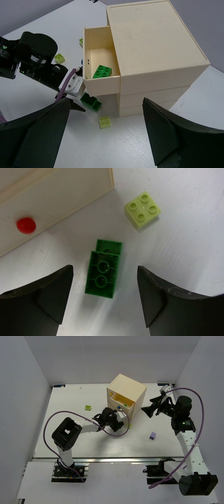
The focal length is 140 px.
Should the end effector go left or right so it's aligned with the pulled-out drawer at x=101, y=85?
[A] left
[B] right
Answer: [A] left
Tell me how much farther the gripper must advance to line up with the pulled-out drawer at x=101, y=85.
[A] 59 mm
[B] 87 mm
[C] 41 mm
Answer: [B] 87 mm
